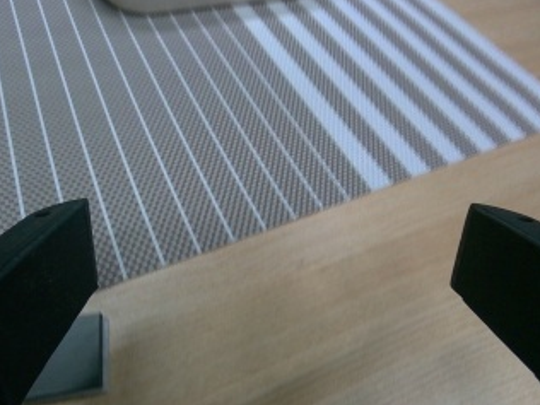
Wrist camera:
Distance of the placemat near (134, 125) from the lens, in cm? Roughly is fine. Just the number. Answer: 15
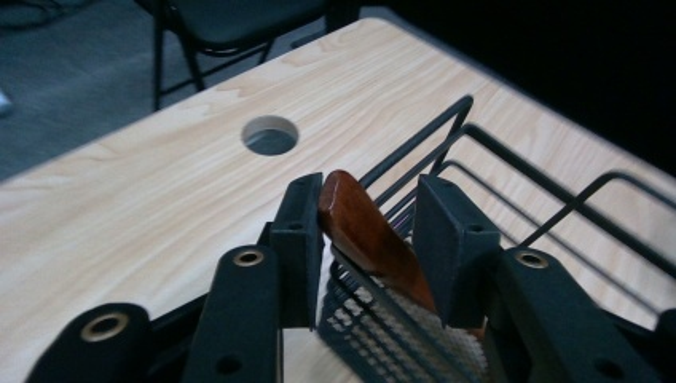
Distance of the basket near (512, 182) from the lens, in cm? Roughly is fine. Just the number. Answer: 30
